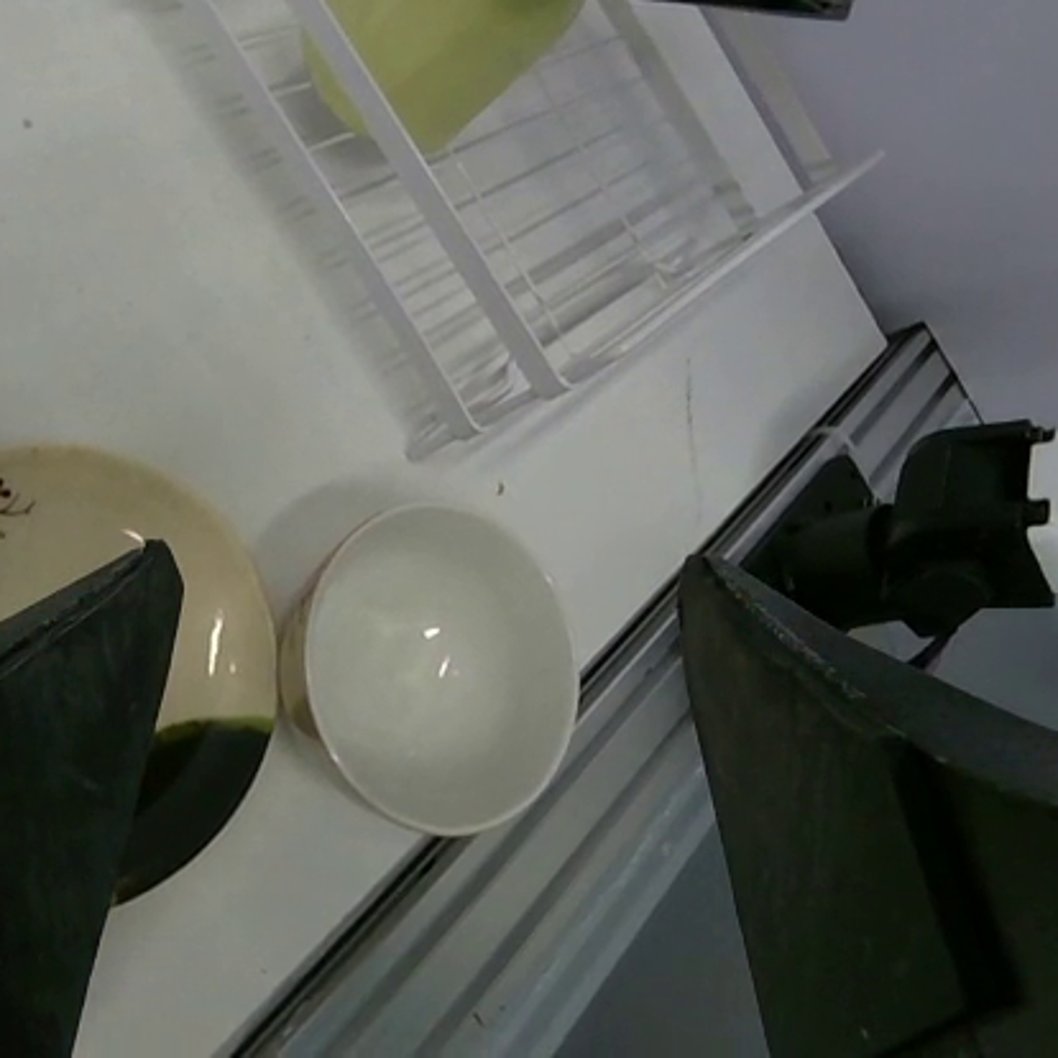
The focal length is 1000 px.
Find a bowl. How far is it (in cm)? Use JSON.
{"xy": [430, 675], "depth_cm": 41.9}
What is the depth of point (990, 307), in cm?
73.0
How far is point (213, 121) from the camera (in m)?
0.434
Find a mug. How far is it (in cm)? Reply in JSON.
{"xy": [448, 11], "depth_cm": 37.1}
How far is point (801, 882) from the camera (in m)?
0.096
